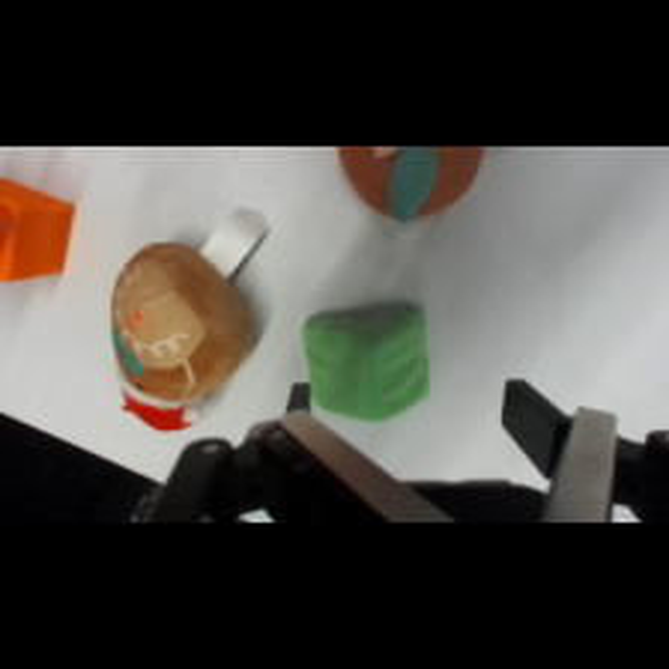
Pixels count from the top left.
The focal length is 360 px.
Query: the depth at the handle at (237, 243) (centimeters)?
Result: About 25 centimeters.
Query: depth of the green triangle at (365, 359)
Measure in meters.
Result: I'd estimate 0.25 meters.
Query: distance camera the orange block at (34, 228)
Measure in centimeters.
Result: 24 centimeters from the camera.
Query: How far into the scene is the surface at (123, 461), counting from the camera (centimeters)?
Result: Approximately 33 centimeters.
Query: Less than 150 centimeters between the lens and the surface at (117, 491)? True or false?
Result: True.
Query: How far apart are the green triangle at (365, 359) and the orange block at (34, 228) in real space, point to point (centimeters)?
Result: About 24 centimeters, straight-line.
